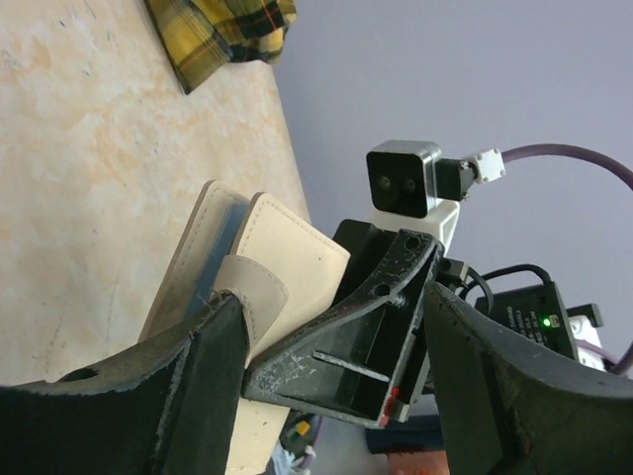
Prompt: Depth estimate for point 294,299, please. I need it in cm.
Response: 17.4 cm, roughly.

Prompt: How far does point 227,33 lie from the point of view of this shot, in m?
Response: Approximately 0.471 m.

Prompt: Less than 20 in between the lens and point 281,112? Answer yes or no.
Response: no

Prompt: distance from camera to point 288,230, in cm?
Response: Point 288,230 sits about 16.1 cm away.

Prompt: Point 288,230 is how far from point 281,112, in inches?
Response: Roughly 22.4 in.

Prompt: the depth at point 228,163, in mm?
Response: Its depth is about 493 mm.

